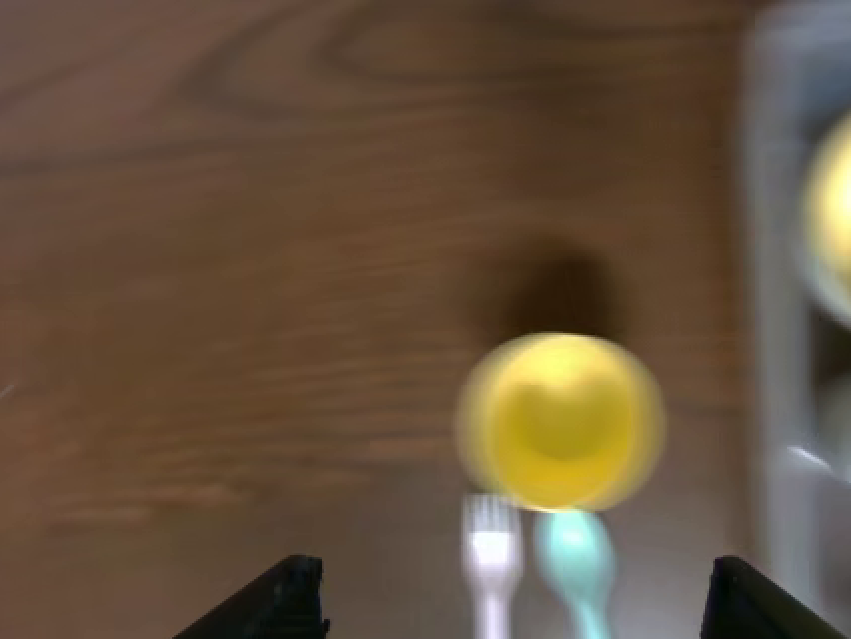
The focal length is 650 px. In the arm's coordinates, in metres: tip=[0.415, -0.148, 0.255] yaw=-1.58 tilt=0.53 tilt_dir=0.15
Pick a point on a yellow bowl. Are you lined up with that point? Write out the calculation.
Yellow bowl: at (559, 427)
Going straight down, the gripper lands at: (541, 468)
Gap right in the image ≈ 0.008 m
Gap up in the image ≈ 0.017 m
Image right, in the arm's axes = (cos(yaw), sin(yaw)) = (cos(-1.58), sin(-1.58)) = (-0.009, -1.000)
Image up, in the arm's axes = (-sin(yaw), cos(yaw)) = (1.000, -0.009)
Move = gap right * image right + gap up * image up = 0.008 * (-0.009, -1.000) + 0.017 * (1.000, -0.009) = (0.017, -0.008) m
Target = tip + move = (0.415, -0.148) + (0.017, -0.008) = (0.432, -0.156) m
Length of the move = sqrt(0.017^2 + (-0.008)^2) = 0.019 m
Lined up (within 0.02 m)? 0.019 < 0.02, so yes
